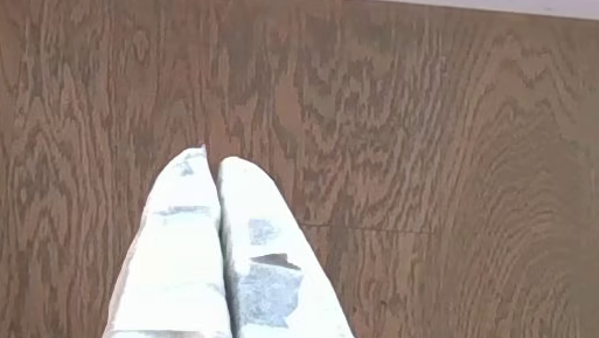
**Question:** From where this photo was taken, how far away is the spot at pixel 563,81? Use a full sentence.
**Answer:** The camera depth at the spot at pixel 563,81 is 792 mm.

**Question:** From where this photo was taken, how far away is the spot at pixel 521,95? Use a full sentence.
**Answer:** The camera sees the spot at pixel 521,95 at a depth of 778 mm.

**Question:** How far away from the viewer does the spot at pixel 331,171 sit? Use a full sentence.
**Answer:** The spot at pixel 331,171 sits 715 mm from the camera.

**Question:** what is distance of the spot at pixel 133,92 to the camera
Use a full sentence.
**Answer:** The depth of the spot at pixel 133,92 is 686 mm.

